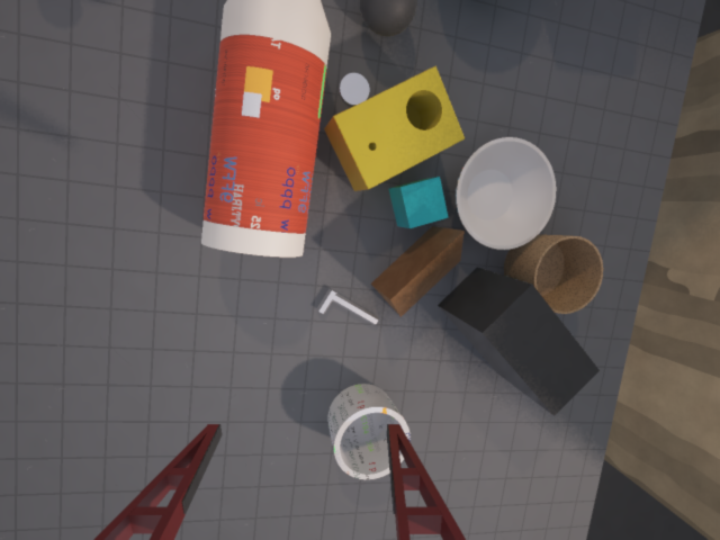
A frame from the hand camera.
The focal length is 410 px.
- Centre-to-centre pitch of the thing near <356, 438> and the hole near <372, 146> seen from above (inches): 8.5
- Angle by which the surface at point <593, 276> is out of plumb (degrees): 2
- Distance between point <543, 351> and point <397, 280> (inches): 4.5
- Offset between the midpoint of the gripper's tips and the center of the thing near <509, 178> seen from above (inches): 7.6
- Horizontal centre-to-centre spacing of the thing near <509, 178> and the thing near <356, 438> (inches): 8.5
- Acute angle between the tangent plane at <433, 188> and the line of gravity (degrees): 90
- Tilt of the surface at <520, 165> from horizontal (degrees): 50
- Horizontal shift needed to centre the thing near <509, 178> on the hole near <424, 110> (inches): 3.7
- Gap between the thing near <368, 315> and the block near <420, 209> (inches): 2.8
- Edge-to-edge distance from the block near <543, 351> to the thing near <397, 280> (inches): 0.6
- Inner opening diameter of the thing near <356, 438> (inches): 2.0
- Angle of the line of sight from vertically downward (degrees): 15
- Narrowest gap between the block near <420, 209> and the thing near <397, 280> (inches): 0.3
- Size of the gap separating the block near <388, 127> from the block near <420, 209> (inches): 0.4
